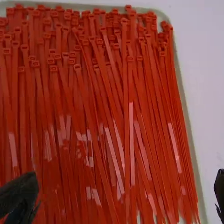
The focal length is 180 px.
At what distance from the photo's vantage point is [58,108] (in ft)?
0.777

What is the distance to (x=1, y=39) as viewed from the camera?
0.242m

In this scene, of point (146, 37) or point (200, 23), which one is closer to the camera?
point (146, 37)

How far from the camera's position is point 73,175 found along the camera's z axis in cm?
22.9

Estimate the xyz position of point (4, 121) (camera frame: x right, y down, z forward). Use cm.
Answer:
(-12.9, 1.1, 22.8)

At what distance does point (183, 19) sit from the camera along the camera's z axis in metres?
0.313

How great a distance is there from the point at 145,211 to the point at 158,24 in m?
0.282

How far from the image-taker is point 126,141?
9.56 inches

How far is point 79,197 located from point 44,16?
0.809 feet

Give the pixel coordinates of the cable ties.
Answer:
[89,116]

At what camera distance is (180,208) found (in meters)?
0.240

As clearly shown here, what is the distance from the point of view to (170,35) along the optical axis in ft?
0.933

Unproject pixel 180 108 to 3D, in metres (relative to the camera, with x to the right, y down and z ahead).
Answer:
(0.103, -0.005, 0.266)

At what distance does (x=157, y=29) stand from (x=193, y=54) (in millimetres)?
77

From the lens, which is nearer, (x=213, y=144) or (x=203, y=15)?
(x=213, y=144)

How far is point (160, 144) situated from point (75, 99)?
133mm

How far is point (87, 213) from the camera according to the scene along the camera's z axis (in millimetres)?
223

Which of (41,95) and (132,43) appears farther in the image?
(132,43)
